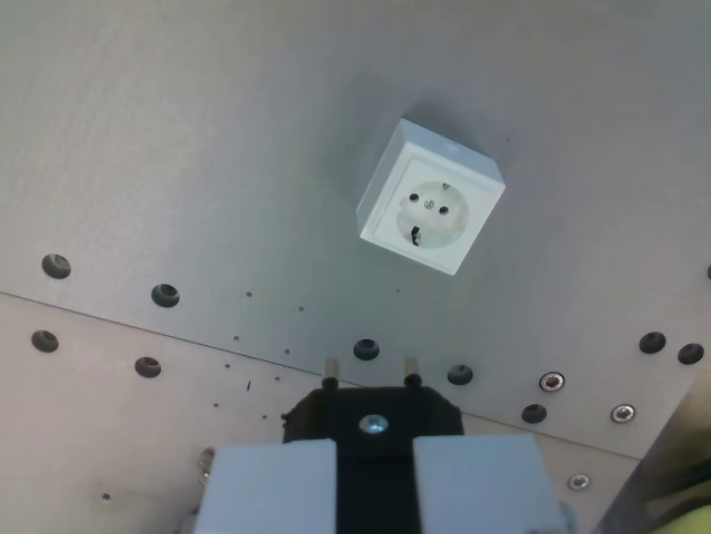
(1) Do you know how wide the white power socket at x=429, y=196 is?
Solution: 2.8 inches
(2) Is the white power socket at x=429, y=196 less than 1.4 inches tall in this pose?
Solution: no
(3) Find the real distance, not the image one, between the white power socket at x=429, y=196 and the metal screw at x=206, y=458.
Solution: 10.7 inches
